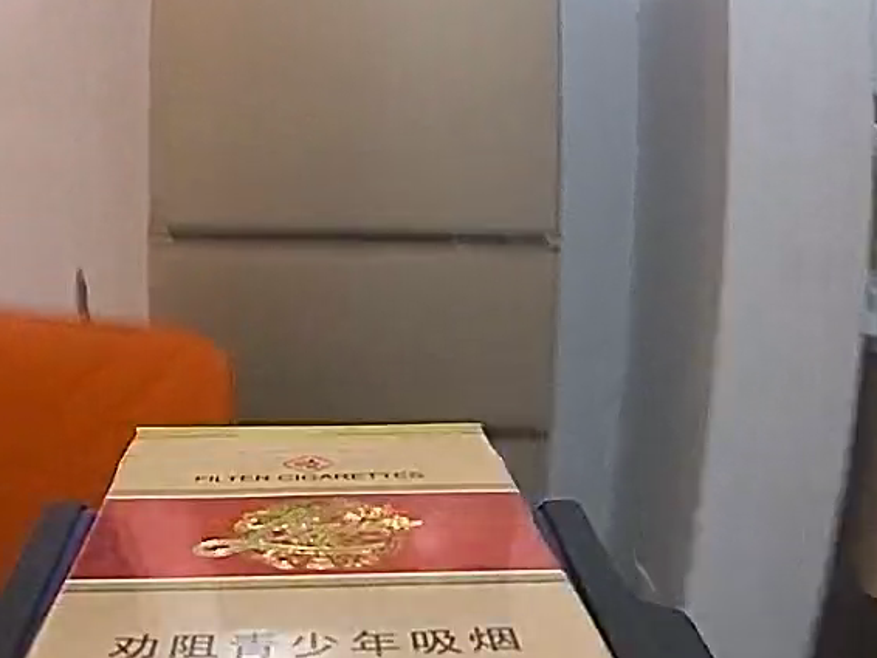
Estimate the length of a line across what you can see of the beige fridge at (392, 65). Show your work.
Real size ≈ 51.6 cm
Edges: (149, 65), (560, 65)
Size in pixels = 560 - 149 = 411 px
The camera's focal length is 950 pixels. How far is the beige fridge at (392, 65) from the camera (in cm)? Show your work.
Depth = focal length * real size / size in pixels = 950 * 51.6 / 411 = 119.3 cm
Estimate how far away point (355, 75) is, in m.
1.158
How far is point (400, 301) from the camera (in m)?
1.180
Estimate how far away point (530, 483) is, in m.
1.195
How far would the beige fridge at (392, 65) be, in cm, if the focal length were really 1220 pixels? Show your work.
Depth = focal length * real size / size in pixels = 1220 * 51.6 / 411 = 153.2 cm
